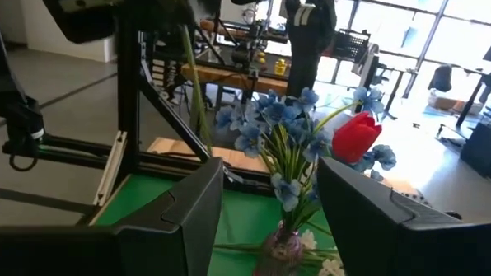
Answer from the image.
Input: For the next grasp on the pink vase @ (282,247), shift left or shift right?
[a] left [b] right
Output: [b]
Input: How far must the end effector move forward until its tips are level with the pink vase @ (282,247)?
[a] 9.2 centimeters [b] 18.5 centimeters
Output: [b]
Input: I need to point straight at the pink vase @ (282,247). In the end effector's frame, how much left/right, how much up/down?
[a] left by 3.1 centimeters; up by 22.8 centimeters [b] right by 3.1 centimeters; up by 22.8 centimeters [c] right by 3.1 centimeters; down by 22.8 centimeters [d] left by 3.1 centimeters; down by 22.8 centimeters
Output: [c]
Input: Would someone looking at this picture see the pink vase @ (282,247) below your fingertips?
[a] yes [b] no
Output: [a]
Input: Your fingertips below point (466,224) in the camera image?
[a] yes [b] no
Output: [b]
